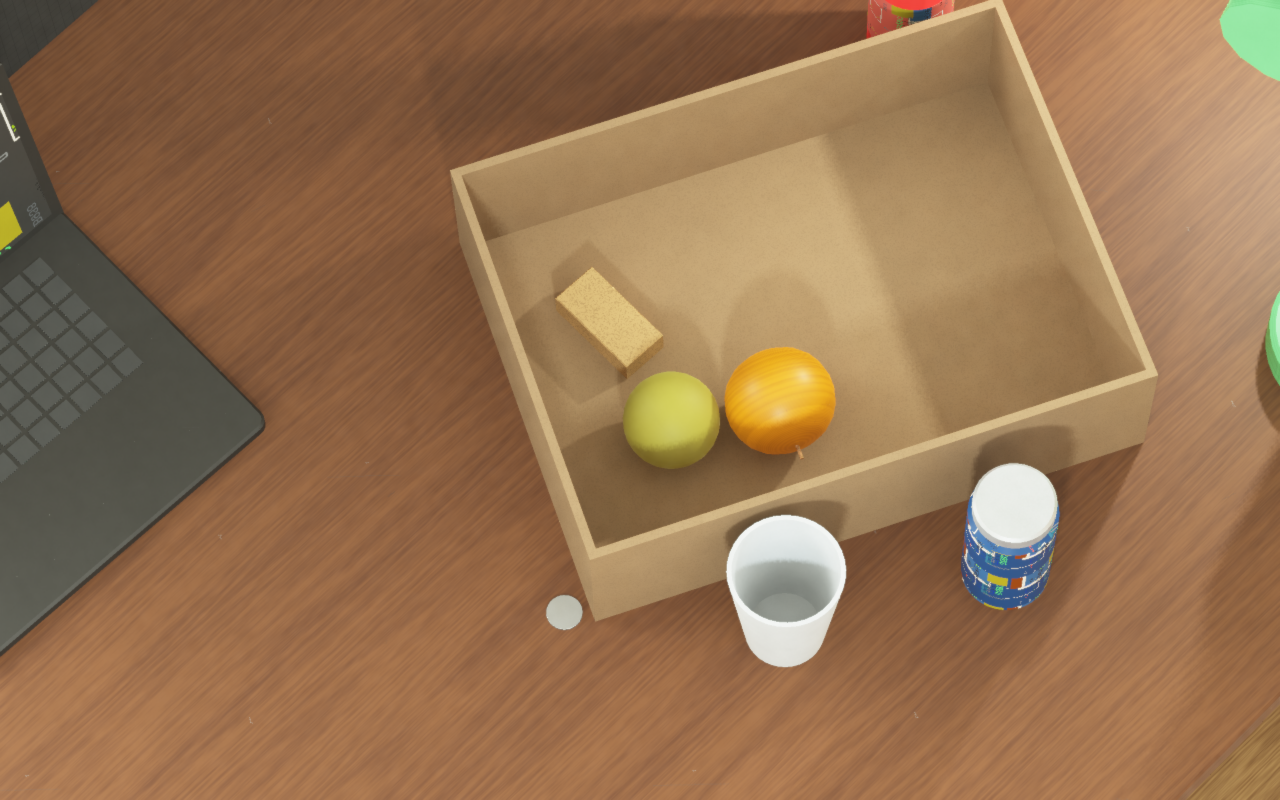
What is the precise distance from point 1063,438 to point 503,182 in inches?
16.62

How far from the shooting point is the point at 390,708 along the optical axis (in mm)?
3171

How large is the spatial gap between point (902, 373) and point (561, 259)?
25.4 cm

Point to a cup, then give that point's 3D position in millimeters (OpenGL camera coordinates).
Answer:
(785, 587), at (99, -128, -3185)

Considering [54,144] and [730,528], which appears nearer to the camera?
[730,528]

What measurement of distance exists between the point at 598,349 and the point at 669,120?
0.169 metres

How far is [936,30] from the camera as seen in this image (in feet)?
10.606

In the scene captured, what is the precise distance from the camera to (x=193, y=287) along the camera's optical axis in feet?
10.803

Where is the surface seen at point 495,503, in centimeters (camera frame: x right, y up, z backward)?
(-10.0, -7.1, -322.6)

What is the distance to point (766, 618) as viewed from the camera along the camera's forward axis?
3.186 meters

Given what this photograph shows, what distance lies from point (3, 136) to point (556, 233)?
0.396 metres

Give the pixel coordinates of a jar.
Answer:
[1009,536]

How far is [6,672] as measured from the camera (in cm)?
318.6

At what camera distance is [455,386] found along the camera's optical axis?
128.35 inches

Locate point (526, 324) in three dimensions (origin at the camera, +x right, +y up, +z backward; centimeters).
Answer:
(-7.9, 5.3, -327.4)

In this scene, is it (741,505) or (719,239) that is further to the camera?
(719,239)

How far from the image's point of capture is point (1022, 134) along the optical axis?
3.276m

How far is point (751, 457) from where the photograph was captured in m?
3.232
